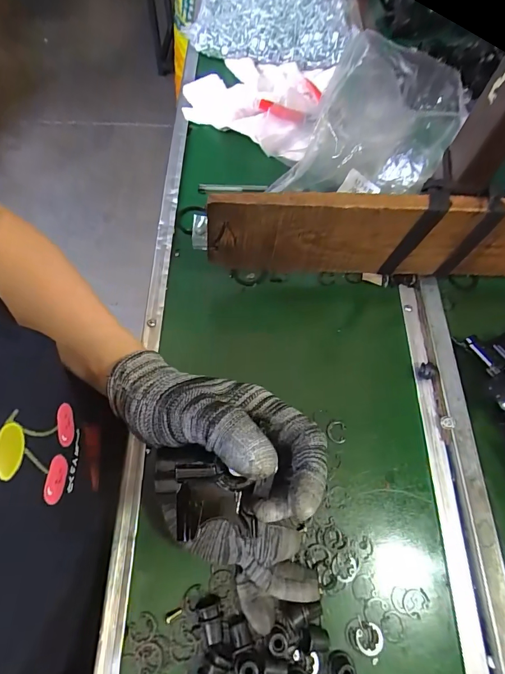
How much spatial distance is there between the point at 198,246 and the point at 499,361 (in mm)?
303

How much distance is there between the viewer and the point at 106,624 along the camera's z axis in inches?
10.58

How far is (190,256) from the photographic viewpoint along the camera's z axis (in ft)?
1.31

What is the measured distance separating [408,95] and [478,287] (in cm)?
19.5

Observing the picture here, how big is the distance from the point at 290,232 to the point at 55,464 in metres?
0.23

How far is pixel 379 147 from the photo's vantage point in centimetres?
35.6

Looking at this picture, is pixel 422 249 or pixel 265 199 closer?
pixel 265 199

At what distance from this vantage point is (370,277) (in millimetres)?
387

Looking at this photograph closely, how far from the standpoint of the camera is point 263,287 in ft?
1.32

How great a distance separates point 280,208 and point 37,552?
26.5 cm

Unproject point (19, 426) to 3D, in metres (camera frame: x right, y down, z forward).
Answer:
(-0.115, 0.044, 0.186)

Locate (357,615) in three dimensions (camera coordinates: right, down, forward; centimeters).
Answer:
(7.8, 20.7, 27.9)

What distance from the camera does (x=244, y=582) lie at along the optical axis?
0.912 feet

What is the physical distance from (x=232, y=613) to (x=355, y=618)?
0.300ft

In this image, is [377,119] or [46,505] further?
[377,119]

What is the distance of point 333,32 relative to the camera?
1.456ft

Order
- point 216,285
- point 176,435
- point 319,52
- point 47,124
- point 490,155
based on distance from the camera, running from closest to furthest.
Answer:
point 176,435
point 490,155
point 216,285
point 319,52
point 47,124

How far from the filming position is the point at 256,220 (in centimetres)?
29.5

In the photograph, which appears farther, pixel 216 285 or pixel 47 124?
pixel 47 124

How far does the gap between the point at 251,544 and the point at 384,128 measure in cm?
35.6

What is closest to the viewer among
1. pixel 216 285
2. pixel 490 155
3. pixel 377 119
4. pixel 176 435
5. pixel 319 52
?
pixel 176 435

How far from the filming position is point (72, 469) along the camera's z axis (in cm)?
22.9

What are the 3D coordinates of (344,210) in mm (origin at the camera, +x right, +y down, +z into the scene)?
(70, -95, 285)
